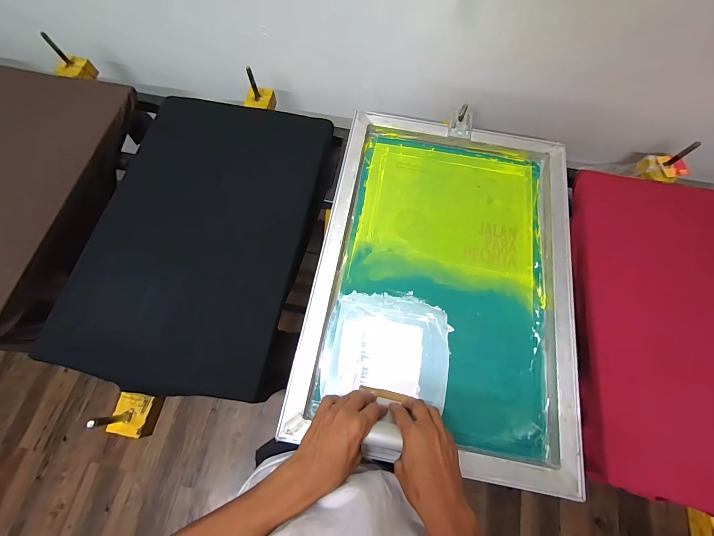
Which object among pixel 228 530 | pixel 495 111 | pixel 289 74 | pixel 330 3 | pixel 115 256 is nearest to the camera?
pixel 228 530

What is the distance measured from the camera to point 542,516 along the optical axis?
117.8 centimetres

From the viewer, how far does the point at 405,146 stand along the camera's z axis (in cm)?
68.4

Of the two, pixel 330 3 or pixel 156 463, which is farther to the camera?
pixel 156 463

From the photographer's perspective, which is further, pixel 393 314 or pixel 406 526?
pixel 393 314

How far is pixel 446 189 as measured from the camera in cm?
64.2

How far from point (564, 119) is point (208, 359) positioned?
3.625ft

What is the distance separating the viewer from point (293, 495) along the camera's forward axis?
324mm

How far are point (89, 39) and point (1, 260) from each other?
0.669 metres

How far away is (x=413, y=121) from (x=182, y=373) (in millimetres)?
703

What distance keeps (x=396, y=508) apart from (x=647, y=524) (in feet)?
4.932

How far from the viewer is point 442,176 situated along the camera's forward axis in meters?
0.656

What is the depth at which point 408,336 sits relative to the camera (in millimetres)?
540

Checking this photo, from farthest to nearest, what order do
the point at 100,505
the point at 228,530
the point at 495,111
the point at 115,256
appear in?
the point at 100,505, the point at 495,111, the point at 115,256, the point at 228,530

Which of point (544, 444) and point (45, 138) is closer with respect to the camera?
point (544, 444)

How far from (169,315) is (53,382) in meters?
1.222

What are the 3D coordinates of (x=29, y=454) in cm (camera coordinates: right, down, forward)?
(-130.9, 74.5, 120.4)

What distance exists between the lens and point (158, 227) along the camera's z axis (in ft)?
1.979

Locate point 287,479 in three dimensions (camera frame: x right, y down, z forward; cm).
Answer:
(-7.7, 23.3, 33.2)

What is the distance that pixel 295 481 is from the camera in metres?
0.331

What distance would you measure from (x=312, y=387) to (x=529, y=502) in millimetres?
1244

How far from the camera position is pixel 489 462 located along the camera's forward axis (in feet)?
1.504

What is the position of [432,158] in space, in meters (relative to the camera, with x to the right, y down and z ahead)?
(0.170, -0.245, 0.676)
